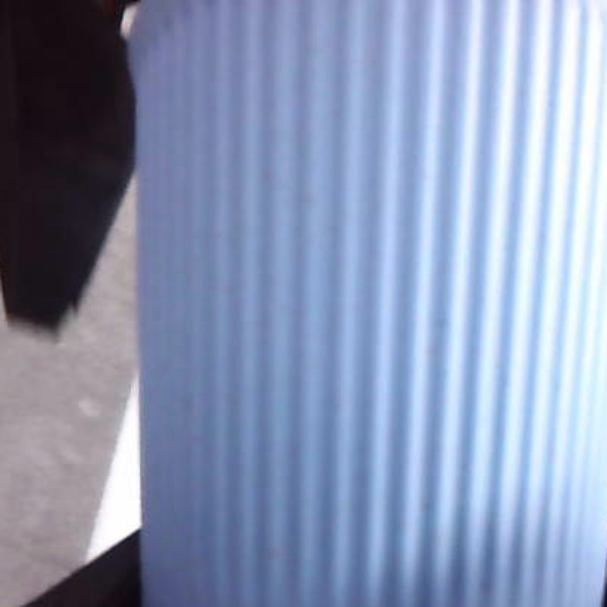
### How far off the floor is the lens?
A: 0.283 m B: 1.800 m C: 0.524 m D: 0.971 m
A

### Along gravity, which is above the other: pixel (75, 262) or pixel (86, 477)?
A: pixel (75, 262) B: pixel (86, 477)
A

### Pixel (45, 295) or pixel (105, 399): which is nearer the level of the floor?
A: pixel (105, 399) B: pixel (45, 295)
A

